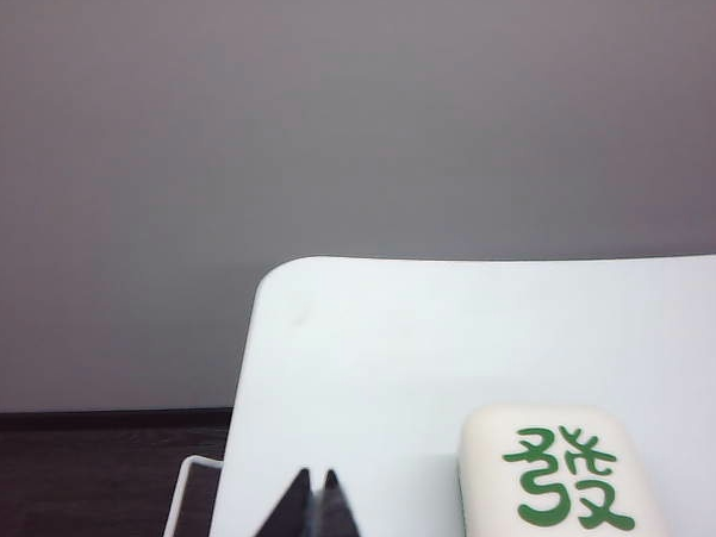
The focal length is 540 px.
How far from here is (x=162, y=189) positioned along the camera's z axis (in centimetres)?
79.5

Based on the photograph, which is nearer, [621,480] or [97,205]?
[621,480]

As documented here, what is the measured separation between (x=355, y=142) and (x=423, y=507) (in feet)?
1.773

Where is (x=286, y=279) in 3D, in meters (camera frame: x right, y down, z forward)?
(-0.064, 0.010, 0.482)

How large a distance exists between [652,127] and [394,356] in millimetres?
565

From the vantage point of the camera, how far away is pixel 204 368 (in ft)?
3.506

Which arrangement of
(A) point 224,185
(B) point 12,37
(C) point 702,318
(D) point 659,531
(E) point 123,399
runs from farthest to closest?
(E) point 123,399 → (A) point 224,185 → (B) point 12,37 → (C) point 702,318 → (D) point 659,531

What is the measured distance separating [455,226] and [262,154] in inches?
12.25

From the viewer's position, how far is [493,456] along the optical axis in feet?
0.855

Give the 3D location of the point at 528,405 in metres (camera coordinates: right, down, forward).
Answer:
(0.092, 0.074, 0.289)

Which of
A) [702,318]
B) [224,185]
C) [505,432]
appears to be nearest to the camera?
[505,432]

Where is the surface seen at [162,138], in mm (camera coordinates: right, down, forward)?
(-264, -176, 742)

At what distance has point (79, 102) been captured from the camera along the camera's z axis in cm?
71.0

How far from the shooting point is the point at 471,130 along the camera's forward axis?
73.7cm

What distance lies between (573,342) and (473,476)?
18.6 cm

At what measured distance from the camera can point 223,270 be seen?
898 mm

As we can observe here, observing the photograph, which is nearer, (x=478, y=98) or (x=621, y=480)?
(x=621, y=480)

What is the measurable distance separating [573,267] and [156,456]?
99.6 cm

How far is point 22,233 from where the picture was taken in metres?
0.845

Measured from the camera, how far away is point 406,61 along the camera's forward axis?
0.677 metres

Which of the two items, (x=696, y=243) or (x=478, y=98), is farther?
(x=696, y=243)

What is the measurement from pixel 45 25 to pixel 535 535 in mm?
729

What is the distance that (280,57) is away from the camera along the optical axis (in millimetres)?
673
